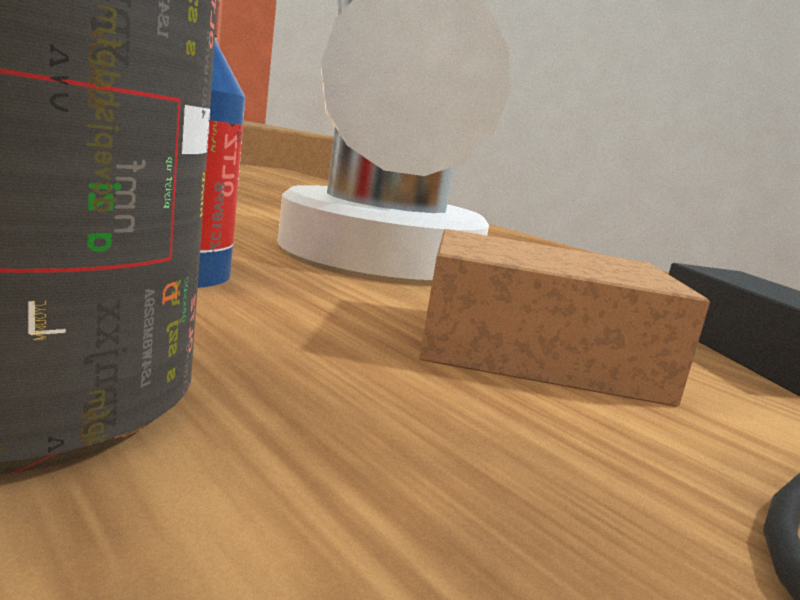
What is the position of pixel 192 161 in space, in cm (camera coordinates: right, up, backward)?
(-4.3, 2.8, -12.5)

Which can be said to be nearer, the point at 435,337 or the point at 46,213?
the point at 46,213

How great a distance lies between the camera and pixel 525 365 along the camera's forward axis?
0.667 feet

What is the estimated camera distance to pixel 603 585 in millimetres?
109

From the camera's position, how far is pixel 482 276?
19.8 centimetres

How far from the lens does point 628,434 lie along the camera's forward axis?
17.5cm

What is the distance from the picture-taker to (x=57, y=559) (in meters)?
0.10

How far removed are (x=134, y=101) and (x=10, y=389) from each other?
0.05 metres

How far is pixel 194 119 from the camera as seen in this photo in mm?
122

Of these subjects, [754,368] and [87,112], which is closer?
[87,112]

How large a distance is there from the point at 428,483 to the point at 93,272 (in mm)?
80

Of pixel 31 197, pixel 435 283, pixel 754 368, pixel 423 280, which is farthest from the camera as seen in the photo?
pixel 423 280

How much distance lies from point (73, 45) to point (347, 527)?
95 millimetres

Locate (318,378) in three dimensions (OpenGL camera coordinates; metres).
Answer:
(-0.024, -0.023, -0.180)

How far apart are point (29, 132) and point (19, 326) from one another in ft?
0.10

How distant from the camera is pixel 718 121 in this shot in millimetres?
2357

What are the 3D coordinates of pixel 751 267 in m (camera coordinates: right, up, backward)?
(1.393, 0.129, -2.406)

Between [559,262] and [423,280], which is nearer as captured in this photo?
[559,262]

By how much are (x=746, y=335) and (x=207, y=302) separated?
22.5 centimetres

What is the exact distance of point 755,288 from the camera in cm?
27.1

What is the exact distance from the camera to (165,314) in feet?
0.41

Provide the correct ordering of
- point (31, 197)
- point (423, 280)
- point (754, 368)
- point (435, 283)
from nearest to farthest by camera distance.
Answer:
point (31, 197) < point (435, 283) < point (754, 368) < point (423, 280)

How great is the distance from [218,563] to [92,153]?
72 mm
